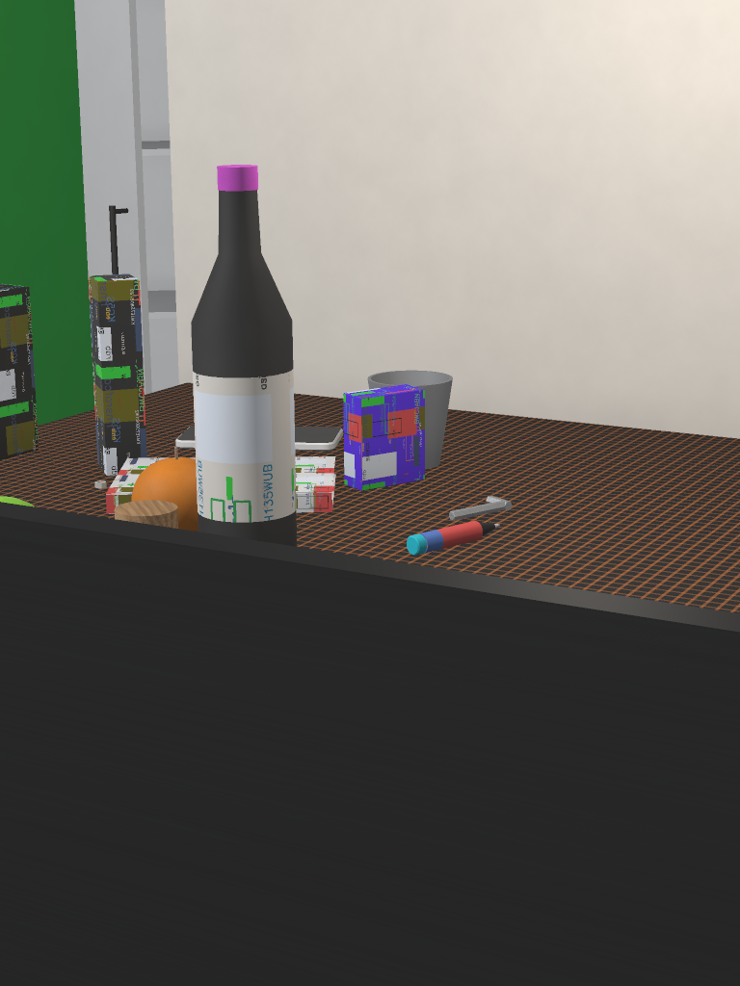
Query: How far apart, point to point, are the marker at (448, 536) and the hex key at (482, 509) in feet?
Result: Somewhere around 0.4 ft.
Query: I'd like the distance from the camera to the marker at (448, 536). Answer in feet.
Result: I'd estimate 4.4 ft.
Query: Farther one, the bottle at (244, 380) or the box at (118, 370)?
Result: The box is further away.
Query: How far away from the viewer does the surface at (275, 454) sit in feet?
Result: Looks like 4.2 ft.
